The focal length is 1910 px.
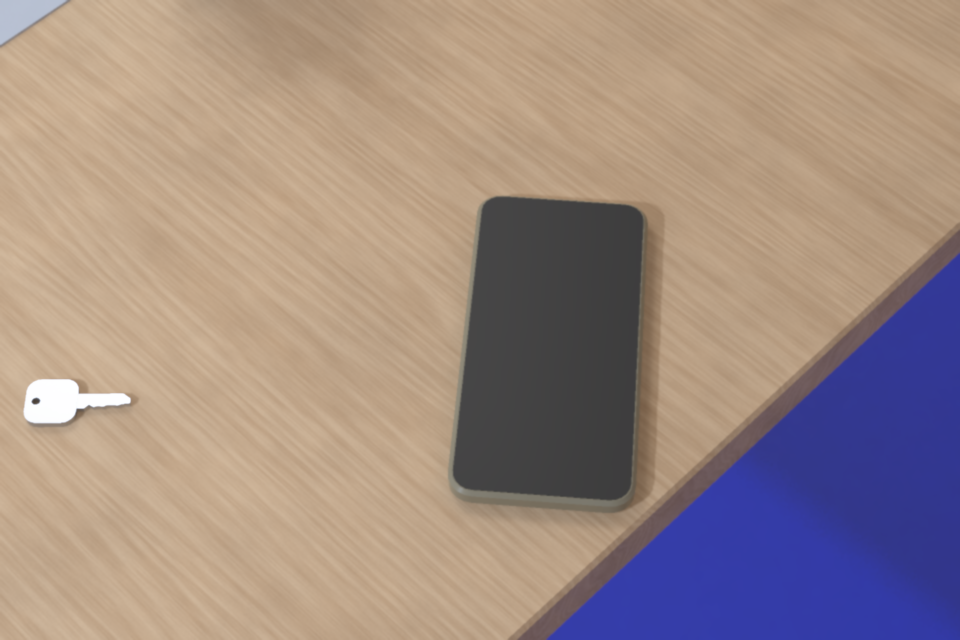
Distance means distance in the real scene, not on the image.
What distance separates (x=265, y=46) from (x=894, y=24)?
11.90 inches

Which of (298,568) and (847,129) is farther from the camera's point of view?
(847,129)

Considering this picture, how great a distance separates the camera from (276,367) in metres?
0.800

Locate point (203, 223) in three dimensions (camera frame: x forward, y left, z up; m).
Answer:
(0.845, 0.123, 0.043)

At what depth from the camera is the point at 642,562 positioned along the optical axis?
158.7cm

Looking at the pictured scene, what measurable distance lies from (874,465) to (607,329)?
0.898 m

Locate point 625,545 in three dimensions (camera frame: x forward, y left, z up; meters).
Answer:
(0.759, -0.058, -0.090)

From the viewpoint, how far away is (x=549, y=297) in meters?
0.811

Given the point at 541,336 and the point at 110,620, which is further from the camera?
the point at 541,336

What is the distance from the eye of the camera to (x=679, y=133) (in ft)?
2.878

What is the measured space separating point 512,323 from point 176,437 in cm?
14.7

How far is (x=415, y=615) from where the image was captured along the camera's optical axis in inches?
28.79

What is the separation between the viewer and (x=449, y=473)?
761 millimetres

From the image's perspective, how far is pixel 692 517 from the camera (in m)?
1.613

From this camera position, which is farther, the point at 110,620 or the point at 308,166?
the point at 308,166

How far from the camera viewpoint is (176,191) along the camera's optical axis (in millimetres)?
856

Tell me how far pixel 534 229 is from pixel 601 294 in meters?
0.045
